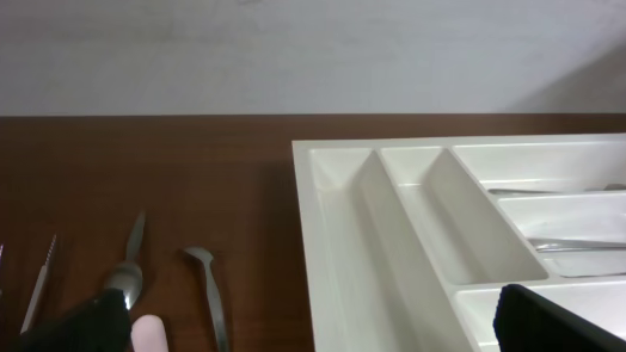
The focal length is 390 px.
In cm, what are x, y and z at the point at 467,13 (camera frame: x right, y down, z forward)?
(22.6, -23.7, 55.8)

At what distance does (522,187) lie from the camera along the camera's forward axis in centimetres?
45.0

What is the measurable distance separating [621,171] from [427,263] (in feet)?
1.119

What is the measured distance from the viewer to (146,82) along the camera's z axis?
57.8 cm

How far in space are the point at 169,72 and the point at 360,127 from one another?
296 millimetres

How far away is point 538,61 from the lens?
0.603 m

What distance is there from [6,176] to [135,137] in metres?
0.151

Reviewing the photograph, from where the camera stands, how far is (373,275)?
0.339m

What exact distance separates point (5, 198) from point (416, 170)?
0.448 meters

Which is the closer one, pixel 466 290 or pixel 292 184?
pixel 466 290

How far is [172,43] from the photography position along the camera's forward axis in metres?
0.551

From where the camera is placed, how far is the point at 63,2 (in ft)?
1.685

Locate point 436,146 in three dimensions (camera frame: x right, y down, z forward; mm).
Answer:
(139, -34, 433)

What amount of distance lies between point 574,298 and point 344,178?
0.239 meters

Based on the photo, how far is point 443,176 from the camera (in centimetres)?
43.3

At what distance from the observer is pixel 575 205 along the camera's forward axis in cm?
36.1

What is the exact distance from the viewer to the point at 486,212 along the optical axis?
0.358 metres

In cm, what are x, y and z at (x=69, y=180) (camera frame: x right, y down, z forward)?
(-28.0, 0.5, 44.5)

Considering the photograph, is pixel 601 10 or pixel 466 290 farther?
pixel 601 10

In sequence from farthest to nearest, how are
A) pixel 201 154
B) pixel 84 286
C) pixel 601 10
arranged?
pixel 601 10 > pixel 201 154 > pixel 84 286

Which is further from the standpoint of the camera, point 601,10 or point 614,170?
point 601,10

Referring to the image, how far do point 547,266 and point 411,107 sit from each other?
1.277 ft

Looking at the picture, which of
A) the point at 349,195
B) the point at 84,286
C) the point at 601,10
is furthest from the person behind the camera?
the point at 601,10
